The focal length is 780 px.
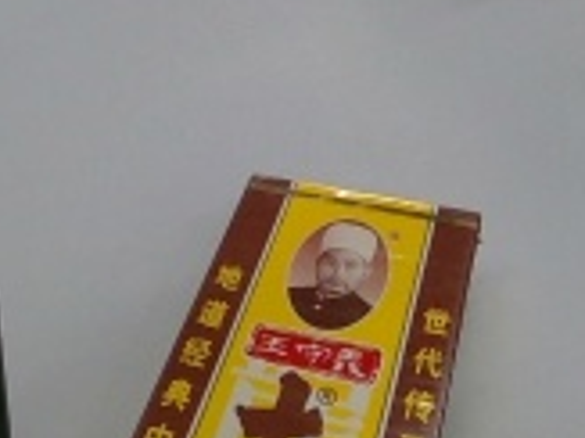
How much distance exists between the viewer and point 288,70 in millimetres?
273

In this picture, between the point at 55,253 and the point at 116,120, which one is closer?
the point at 55,253

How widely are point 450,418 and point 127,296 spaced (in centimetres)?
8.9

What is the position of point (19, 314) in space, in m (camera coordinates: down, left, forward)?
(0.025, 0.073, 0.202)

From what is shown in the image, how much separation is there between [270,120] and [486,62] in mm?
77

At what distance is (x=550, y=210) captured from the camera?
8.81 inches

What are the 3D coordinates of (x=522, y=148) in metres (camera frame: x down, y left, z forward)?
(-0.021, -0.069, 0.242)

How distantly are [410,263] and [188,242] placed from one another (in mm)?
68

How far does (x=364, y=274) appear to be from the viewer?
179 millimetres

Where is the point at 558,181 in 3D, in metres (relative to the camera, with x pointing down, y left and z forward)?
(-0.010, -0.076, 0.232)

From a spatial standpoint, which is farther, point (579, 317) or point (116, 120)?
point (116, 120)

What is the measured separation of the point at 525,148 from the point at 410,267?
0.081 meters

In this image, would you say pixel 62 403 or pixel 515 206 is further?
pixel 515 206

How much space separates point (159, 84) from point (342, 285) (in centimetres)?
12.4

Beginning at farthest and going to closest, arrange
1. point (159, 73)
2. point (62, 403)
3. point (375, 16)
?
1. point (375, 16)
2. point (159, 73)
3. point (62, 403)

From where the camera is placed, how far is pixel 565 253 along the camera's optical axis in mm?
213

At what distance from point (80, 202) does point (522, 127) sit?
0.137 meters

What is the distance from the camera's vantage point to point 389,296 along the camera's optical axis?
0.175 m

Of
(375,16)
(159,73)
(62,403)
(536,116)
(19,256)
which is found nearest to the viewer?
(62,403)

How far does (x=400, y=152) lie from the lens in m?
0.242

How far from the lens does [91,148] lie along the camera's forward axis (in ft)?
0.812

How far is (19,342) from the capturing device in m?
0.196

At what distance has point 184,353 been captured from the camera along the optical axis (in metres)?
0.164
